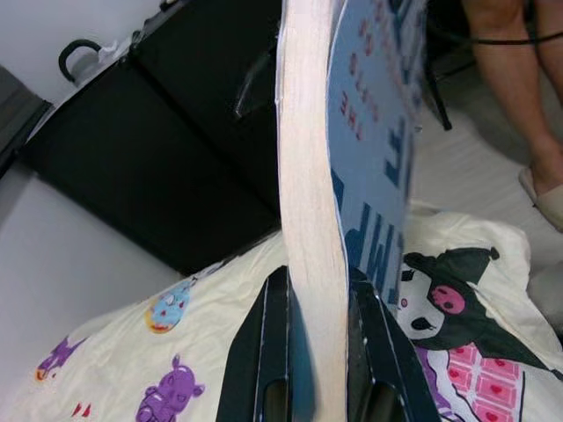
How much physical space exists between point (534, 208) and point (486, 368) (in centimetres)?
81.7

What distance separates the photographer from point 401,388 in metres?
0.066

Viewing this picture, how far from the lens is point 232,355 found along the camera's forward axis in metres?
0.074

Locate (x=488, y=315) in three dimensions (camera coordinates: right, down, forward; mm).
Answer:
(241, 123, 414)

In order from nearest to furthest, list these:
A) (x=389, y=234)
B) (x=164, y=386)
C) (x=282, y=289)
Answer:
1. (x=282, y=289)
2. (x=389, y=234)
3. (x=164, y=386)

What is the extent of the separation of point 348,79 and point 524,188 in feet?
3.721

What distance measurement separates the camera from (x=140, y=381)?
0.630 meters

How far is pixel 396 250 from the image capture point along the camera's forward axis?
198 mm

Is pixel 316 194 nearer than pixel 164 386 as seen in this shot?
Yes

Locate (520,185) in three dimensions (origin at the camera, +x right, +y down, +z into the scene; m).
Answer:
(0.710, -0.075, 1.057)

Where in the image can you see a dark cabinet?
(158, 149)

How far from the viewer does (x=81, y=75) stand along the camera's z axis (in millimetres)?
1207

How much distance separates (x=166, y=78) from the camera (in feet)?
3.205

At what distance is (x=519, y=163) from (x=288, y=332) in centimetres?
127.2

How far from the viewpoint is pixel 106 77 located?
943 mm

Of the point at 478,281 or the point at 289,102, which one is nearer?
the point at 289,102

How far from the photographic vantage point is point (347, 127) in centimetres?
13.2

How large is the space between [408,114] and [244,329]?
0.599ft
